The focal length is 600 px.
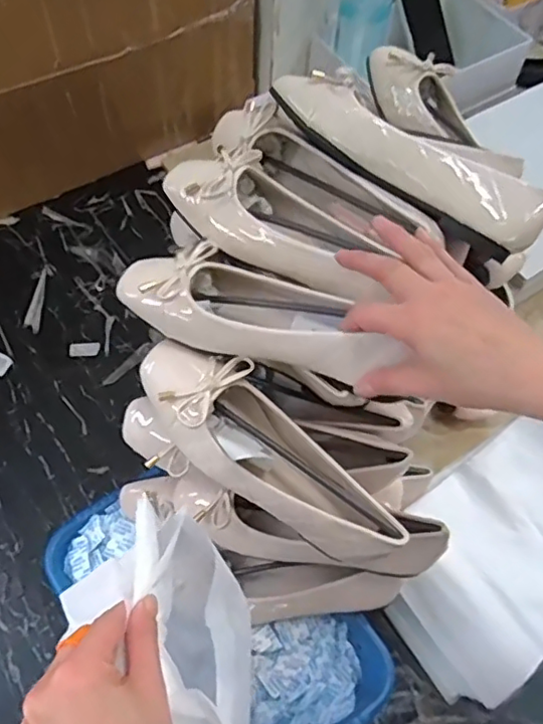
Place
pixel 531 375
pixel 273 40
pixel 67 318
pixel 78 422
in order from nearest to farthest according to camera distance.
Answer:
pixel 531 375, pixel 78 422, pixel 67 318, pixel 273 40

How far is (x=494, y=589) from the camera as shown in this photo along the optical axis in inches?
25.53

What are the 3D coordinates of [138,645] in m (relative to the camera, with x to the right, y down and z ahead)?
(-0.074, 0.158, 0.324)

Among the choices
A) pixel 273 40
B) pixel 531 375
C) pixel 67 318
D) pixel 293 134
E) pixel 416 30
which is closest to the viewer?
pixel 531 375

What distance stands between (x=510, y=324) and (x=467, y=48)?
0.902m

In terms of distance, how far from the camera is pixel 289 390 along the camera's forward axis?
591 mm

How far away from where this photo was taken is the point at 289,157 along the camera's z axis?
0.566m

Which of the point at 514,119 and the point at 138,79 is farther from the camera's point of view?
the point at 514,119

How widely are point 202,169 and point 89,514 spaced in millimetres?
379

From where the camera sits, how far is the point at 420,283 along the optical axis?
0.418 m

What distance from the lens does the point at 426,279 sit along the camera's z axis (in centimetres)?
41.8

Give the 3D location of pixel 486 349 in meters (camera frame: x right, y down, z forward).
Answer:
(0.131, -0.007, 0.374)

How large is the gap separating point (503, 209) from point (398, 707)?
507mm

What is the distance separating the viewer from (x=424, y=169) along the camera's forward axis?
49.4 centimetres

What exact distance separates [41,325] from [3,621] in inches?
15.91

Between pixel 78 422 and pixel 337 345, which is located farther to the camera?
pixel 78 422

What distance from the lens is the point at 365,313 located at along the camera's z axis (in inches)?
16.45

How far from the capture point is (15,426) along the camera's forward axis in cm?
77.6

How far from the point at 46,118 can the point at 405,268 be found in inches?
26.75

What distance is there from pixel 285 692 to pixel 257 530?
172 mm

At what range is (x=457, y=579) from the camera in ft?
2.089

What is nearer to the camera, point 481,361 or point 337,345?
point 481,361

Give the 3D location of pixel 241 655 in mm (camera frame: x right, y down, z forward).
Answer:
(-19, 187, 374)
